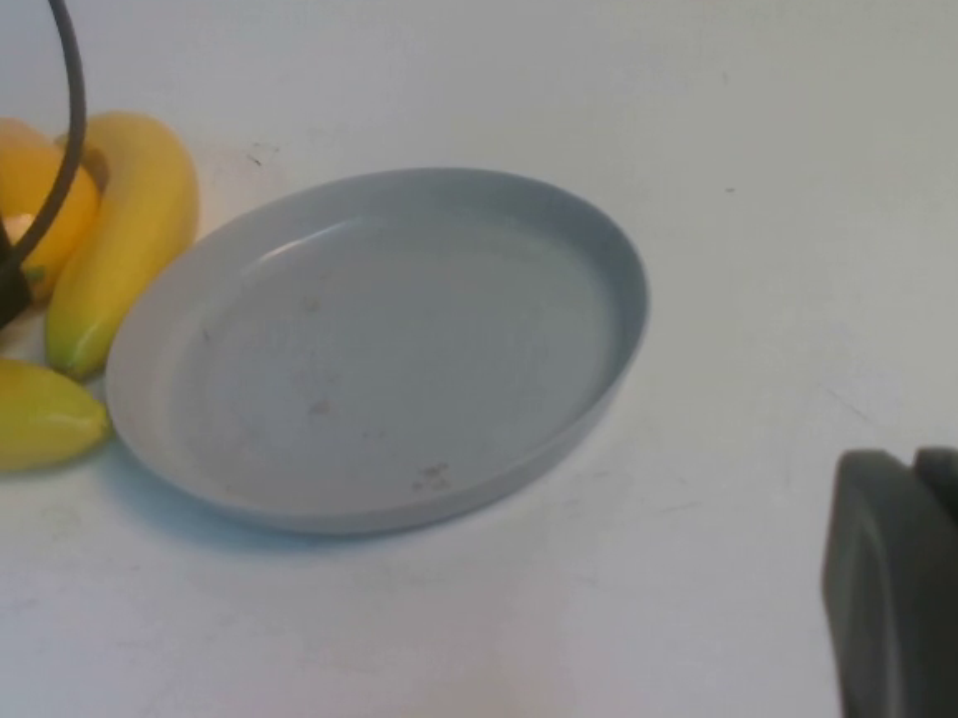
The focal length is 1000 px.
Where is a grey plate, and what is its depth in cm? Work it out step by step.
Location: (383, 354)
Opposite edges: (112, 421), (646, 287)
Span in pixels = √((646 - 112)² + (421 - 287)²) = 551 px
Actual span ≈ 18.8 cm
Distance = focal length × actual span / span in pixels = 1000 × 18.8 / 551 = 34.1 cm
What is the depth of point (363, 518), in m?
0.292
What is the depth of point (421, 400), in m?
0.340
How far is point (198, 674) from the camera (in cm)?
27.1
